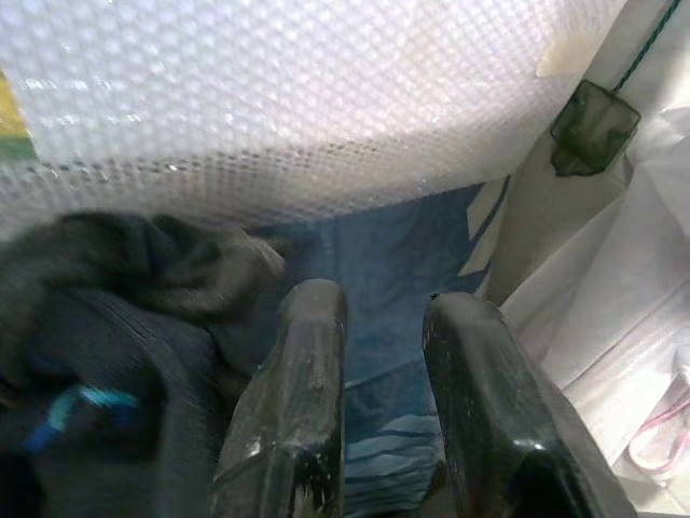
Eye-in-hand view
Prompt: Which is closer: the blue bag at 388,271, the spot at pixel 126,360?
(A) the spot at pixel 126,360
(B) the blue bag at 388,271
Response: A

